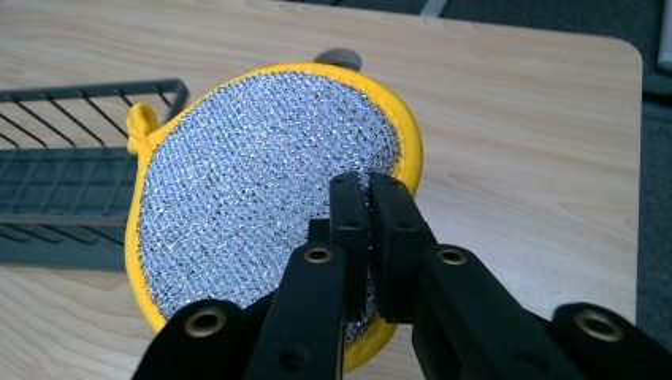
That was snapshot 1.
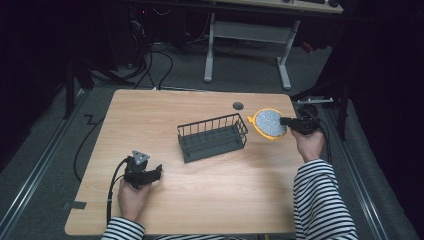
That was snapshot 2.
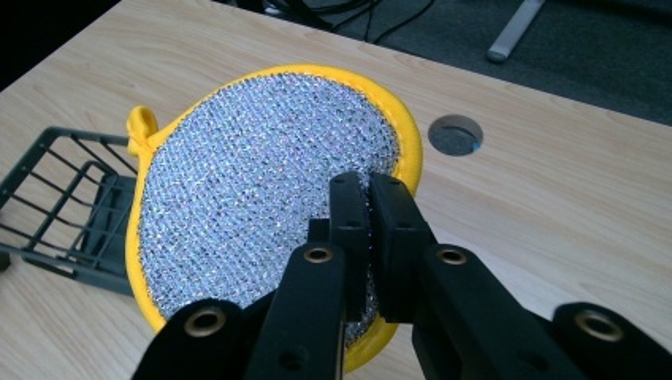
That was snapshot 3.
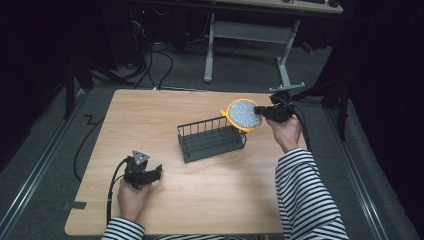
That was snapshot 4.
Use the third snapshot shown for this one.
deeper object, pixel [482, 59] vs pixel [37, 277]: pixel [482, 59]
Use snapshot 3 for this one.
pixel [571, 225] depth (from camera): 26.5 cm
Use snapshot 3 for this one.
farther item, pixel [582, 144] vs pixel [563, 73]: pixel [563, 73]
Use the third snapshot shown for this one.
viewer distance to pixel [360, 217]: 8.2 cm
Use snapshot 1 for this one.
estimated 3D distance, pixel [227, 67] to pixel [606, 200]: 34.7 cm
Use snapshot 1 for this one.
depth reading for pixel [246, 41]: 37.2 cm
